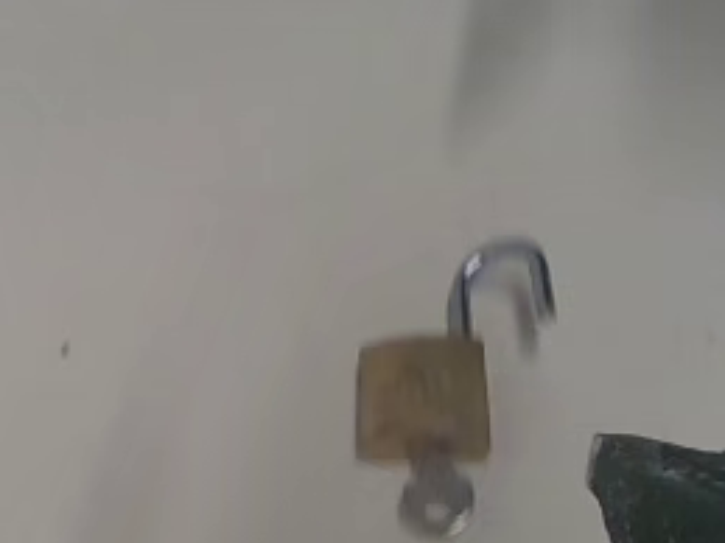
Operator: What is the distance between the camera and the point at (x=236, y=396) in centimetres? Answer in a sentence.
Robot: The distance from the camera to the point at (x=236, y=396) is 21.8 cm.
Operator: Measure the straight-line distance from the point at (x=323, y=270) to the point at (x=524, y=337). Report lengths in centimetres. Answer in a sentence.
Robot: The actual distance between the point at (x=323, y=270) and the point at (x=524, y=337) is close to 4.5 cm.
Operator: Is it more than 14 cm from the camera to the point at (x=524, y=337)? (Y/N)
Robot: Y.
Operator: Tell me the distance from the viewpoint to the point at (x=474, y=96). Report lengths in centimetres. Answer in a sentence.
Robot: The point at (x=474, y=96) sits 27.2 cm from the camera.
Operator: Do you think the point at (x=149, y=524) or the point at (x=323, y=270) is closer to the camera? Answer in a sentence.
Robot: For the point at (x=149, y=524) versus the point at (x=323, y=270), closer to the camera is the point at (x=149, y=524).
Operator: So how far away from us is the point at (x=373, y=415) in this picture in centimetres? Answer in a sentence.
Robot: The distance from the camera to the point at (x=373, y=415) comes out to 20.9 cm.
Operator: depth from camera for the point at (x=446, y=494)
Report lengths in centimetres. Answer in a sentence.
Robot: The point at (x=446, y=494) appears at a camera distance of 19.9 cm.
